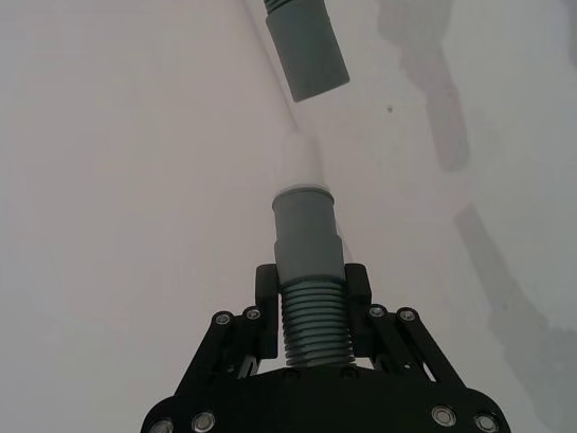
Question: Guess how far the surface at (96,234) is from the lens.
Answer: 38.5 cm.

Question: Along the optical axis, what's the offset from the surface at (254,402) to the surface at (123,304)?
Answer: 27.7 cm.

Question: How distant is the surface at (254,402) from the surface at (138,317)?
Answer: 30.6 cm.

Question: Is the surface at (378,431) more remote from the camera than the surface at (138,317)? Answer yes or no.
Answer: No.

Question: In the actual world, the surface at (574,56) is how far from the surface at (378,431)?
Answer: 15.3 cm.

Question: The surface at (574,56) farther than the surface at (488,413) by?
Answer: 5.9 cm.

